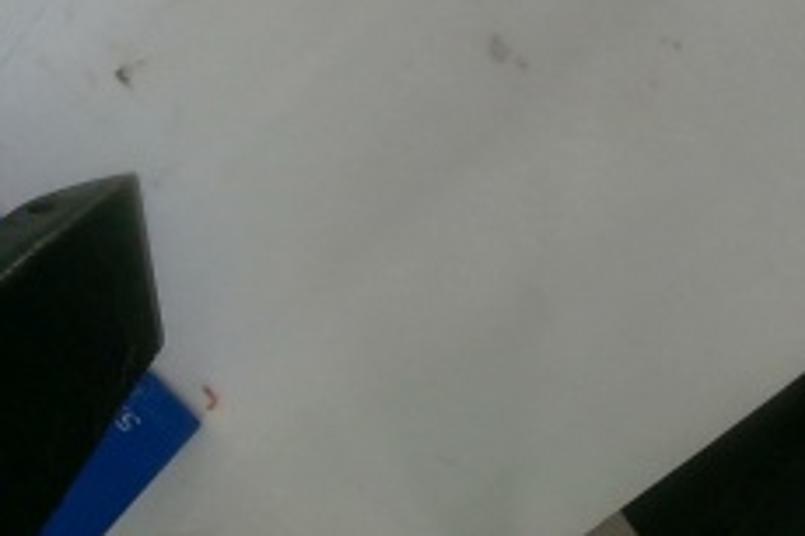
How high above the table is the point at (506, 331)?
about 0.0 cm
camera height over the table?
about 27.1 cm
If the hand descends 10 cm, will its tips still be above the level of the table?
yep
